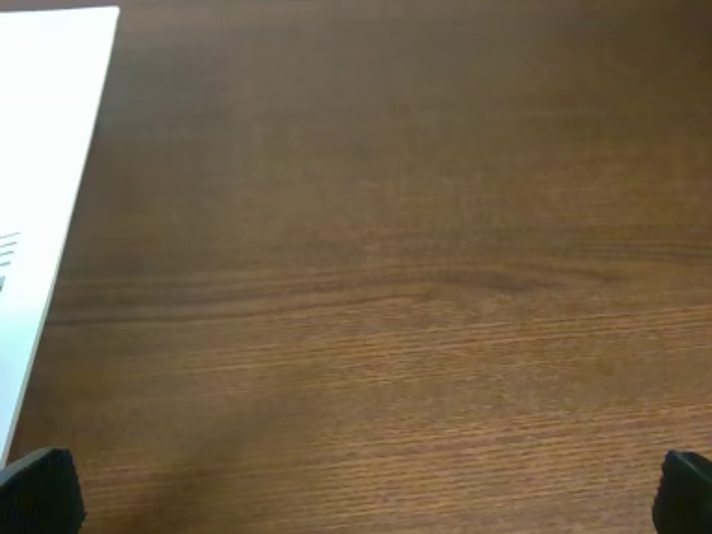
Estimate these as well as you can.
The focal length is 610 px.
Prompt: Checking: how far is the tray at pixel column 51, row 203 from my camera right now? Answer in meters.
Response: I'd say 0.249 m.

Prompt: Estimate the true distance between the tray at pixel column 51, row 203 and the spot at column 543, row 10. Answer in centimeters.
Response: Roughly 39.7 cm in a straight line.

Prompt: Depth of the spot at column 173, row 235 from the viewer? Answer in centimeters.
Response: 30.4 cm or so.

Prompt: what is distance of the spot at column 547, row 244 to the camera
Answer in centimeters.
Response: 30.6 cm.

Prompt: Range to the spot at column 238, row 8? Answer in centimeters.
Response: About 46.3 cm from the camera.

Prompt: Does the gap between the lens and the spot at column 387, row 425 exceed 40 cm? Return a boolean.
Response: false

